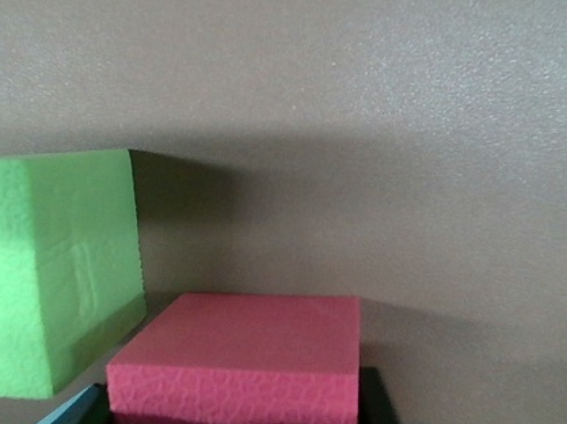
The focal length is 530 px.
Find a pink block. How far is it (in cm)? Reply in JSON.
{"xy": [233, 389], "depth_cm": 12.2}
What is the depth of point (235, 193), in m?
0.174
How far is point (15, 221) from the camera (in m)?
0.123
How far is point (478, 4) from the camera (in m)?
0.155
